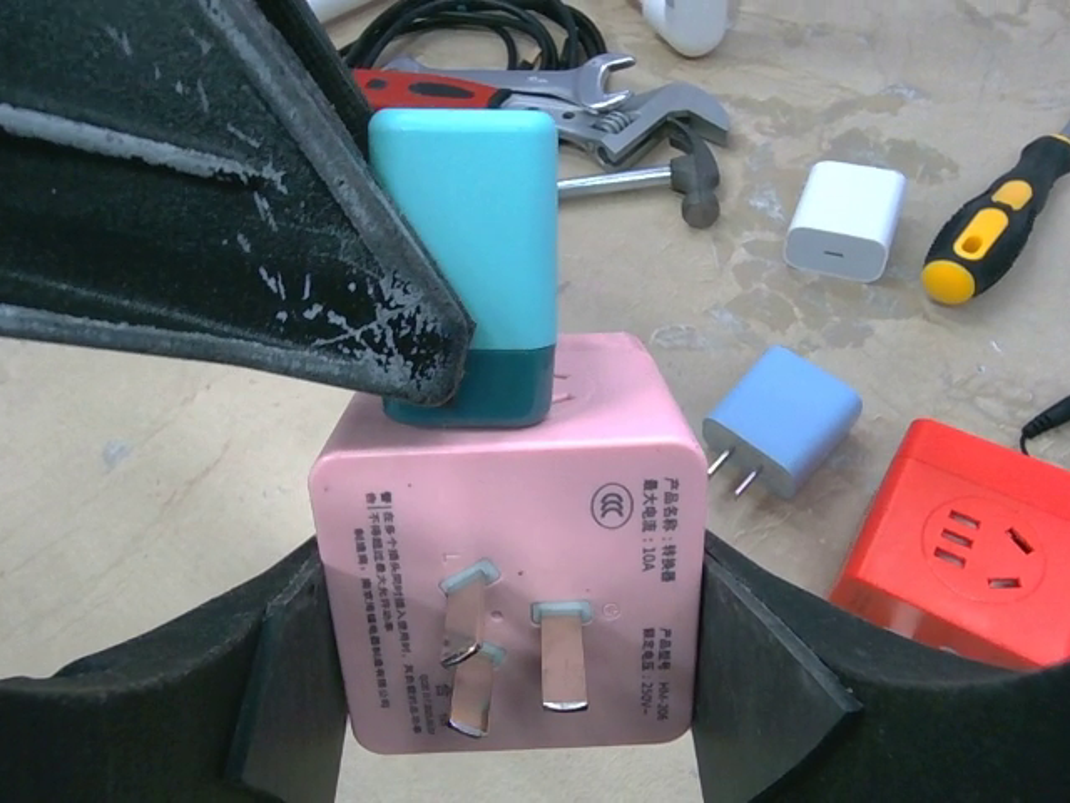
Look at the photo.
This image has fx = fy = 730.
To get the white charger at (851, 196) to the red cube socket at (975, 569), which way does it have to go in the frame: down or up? down
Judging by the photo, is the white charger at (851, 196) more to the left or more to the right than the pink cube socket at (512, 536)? right
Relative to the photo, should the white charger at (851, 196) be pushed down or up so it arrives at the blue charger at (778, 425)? down
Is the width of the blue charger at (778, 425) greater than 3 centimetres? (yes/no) Yes.
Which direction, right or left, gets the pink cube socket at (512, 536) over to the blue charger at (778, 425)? right
